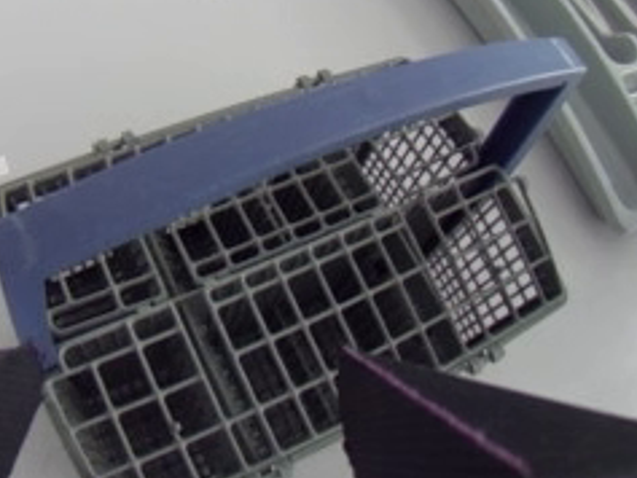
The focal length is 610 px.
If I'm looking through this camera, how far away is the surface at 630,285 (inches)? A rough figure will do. 17 inches.
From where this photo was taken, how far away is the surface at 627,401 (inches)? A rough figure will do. Approximately 15 inches.
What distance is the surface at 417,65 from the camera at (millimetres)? I'd estimate 169 millimetres.
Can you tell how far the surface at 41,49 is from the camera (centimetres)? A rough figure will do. Around 40 centimetres.
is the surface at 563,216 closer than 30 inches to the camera yes
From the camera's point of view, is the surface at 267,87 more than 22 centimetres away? yes
